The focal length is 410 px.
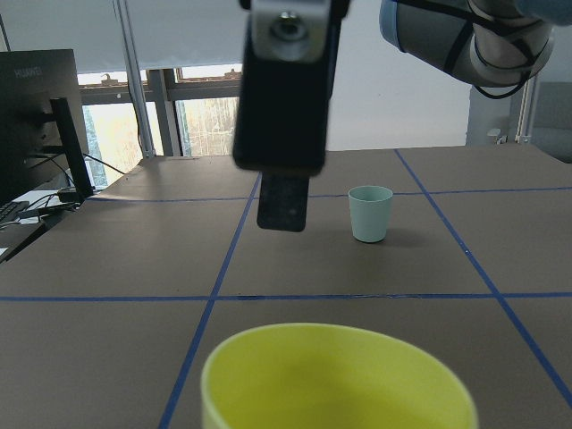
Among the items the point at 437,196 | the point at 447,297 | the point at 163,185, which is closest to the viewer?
the point at 447,297

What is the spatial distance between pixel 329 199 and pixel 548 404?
0.597m

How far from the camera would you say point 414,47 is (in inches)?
15.97

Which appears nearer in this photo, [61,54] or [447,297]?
[447,297]

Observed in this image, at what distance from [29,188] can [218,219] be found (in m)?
0.496

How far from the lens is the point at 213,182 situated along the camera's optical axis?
108.2 centimetres

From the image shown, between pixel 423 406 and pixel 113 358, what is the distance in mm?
453

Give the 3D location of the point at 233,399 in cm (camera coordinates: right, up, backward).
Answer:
(-1.8, -6.2, -14.0)

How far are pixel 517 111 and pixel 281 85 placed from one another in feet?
4.582

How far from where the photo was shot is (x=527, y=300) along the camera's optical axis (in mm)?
563

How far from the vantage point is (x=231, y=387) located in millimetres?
140

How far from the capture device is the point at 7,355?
51.2 cm

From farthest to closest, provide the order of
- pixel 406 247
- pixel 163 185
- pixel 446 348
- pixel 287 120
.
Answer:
pixel 163 185 > pixel 406 247 > pixel 446 348 > pixel 287 120

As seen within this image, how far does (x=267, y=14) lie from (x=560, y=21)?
18.5 centimetres

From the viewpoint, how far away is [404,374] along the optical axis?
0.145 m

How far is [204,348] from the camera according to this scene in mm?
509

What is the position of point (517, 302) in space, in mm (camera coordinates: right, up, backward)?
(312, -117, -560)

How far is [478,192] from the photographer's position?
932mm

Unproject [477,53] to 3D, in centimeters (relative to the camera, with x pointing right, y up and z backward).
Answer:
(16.4, 13.9, -35.3)

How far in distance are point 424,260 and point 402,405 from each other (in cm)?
55.8

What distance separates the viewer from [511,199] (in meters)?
0.886

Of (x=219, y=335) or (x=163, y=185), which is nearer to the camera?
(x=219, y=335)

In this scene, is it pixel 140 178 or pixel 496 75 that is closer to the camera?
pixel 496 75
